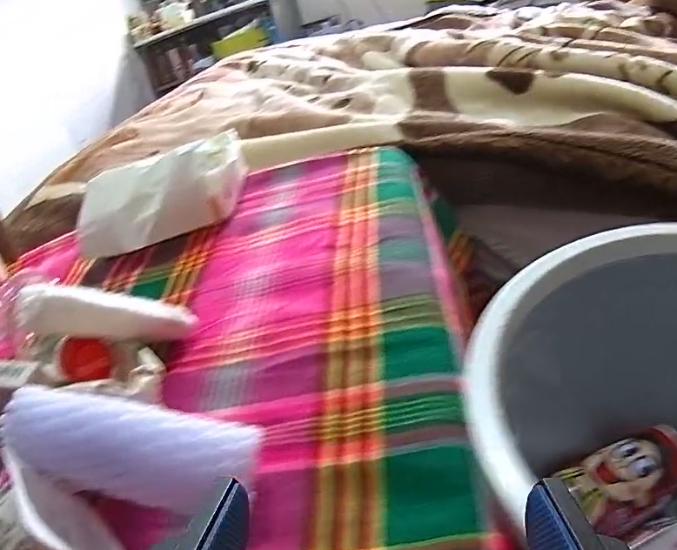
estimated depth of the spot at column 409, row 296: 29 cm
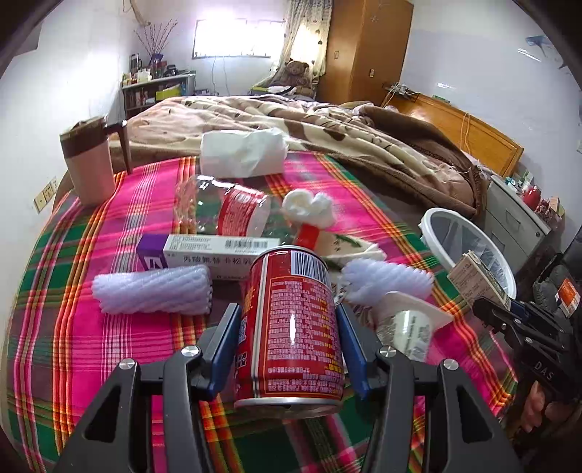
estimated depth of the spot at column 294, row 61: 177 cm
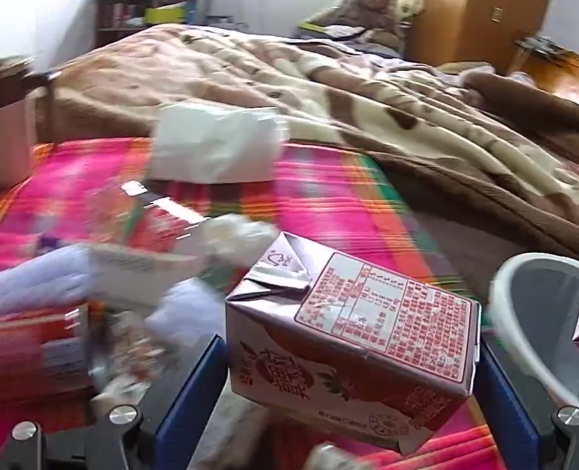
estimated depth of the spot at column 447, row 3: 180 cm
